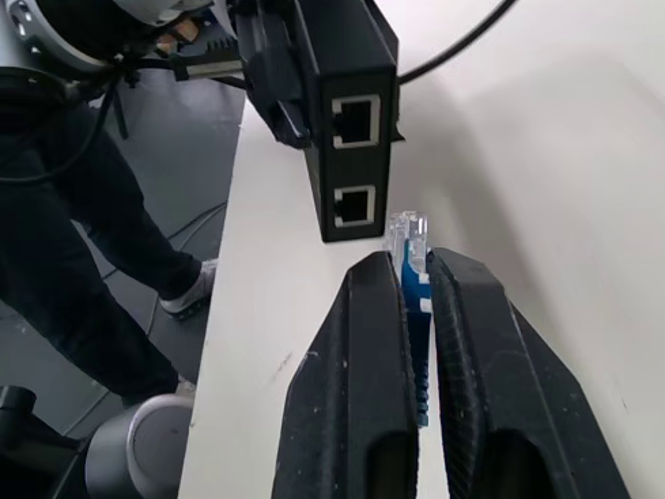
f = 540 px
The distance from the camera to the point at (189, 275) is 121.4 centimeters.
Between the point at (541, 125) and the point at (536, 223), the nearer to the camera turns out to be the point at (536, 223).
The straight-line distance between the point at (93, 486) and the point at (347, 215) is 35.1 centimeters.
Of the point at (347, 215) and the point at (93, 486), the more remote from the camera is the point at (93, 486).
